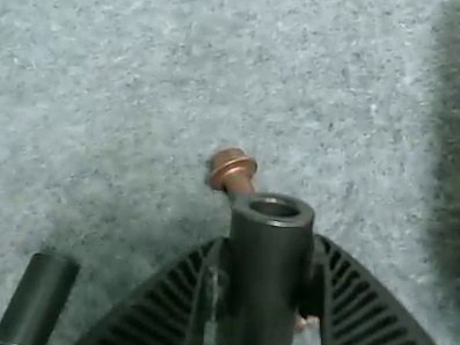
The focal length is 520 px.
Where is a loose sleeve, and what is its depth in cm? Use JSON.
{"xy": [36, 302], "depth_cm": 18.7}
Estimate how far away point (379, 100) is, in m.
0.226
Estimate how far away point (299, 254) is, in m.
0.119
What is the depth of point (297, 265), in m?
0.119
